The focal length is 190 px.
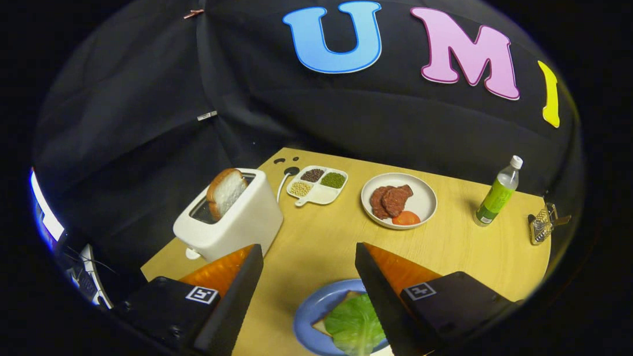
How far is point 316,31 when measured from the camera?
1.414 feet

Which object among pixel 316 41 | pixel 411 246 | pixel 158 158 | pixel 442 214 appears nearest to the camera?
pixel 411 246

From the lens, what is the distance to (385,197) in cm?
45.6

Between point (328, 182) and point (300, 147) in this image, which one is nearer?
point (328, 182)

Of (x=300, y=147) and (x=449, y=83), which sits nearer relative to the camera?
(x=449, y=83)

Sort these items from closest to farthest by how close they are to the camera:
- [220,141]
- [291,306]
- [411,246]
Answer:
[291,306] < [411,246] < [220,141]

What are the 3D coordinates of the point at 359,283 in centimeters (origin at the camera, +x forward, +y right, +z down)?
(29.1, 7.9, 21.9)

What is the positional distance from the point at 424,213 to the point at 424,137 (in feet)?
0.949

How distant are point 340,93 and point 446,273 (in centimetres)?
65.5

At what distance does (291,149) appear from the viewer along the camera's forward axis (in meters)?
0.814

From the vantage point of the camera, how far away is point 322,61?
1.671ft

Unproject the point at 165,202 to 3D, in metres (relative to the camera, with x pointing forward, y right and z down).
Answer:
(0.667, -0.693, 0.134)

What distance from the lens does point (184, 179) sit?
2.429ft

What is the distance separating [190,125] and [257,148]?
0.372 m

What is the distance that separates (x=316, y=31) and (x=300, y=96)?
0.948 feet

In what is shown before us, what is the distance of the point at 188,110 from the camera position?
67.1 centimetres

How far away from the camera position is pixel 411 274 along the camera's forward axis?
0.289 feet

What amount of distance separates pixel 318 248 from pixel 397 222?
0.197 m

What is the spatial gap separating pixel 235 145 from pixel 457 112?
0.973 m

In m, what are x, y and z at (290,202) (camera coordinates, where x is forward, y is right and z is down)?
(0.537, -0.073, 0.082)

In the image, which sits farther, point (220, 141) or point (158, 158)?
point (220, 141)

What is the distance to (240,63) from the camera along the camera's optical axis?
62.7 cm

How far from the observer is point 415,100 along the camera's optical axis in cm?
47.6
